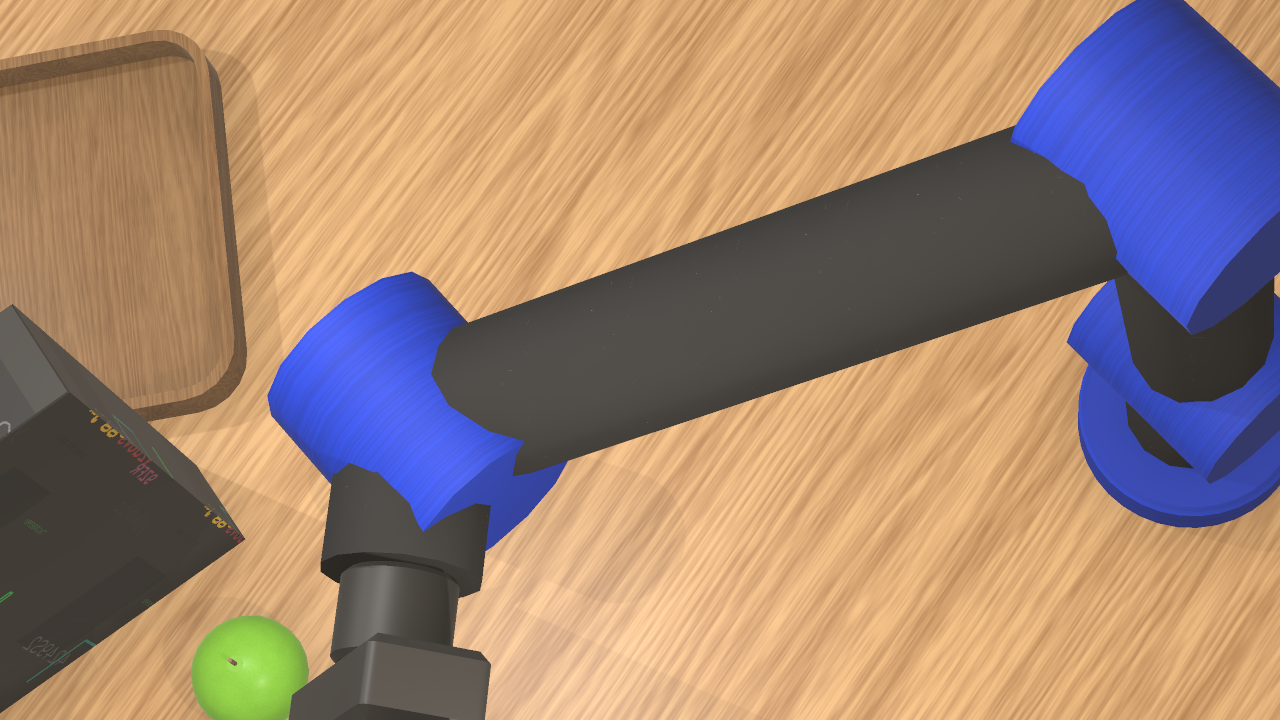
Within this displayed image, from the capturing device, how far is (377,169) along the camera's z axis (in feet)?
5.362

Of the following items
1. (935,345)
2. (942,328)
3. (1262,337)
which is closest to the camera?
(942,328)

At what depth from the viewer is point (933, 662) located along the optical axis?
4.916 ft

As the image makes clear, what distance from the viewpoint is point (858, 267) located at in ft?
3.563

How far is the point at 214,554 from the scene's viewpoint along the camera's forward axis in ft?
5.136

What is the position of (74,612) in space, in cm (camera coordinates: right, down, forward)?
(-31.6, 14.1, 151.0)

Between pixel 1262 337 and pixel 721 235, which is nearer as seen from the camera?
pixel 721 235

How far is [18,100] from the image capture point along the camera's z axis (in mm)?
1679

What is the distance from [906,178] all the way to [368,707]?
1.000 feet

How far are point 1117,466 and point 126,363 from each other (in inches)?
23.14

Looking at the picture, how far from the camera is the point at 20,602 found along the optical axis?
145.5cm

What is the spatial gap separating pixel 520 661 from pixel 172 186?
0.370 m

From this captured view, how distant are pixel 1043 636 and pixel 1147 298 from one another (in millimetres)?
376

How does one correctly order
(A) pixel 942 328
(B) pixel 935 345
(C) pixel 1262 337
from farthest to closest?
1. (B) pixel 935 345
2. (C) pixel 1262 337
3. (A) pixel 942 328

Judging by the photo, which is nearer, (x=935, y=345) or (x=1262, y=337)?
(x=1262, y=337)

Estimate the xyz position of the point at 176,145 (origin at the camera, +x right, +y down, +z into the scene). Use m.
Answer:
(-0.284, -0.131, 1.655)

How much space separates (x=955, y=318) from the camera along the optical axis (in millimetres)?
1092

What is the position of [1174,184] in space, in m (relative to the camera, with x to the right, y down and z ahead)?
(0.203, -0.067, 1.026)

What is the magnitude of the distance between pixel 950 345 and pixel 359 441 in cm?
49.2

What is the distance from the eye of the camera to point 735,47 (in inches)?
63.99

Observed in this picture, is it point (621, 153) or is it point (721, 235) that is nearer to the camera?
point (721, 235)

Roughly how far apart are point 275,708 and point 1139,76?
0.678 m

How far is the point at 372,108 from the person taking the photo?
164.7cm
